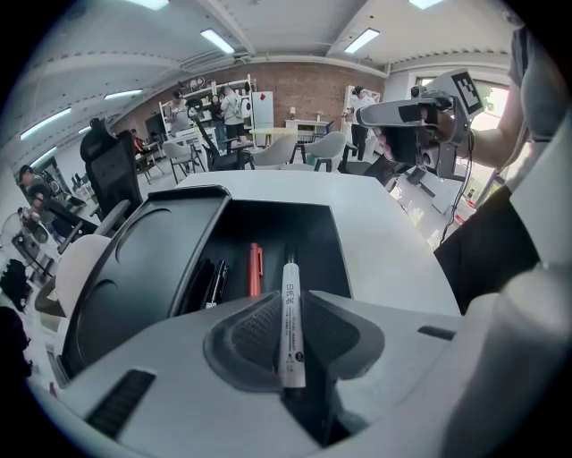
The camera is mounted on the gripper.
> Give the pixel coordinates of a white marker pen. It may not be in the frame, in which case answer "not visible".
<290, 322>
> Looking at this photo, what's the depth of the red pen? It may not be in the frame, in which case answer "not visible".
0.138 m.
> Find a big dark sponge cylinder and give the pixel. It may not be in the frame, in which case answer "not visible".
not visible
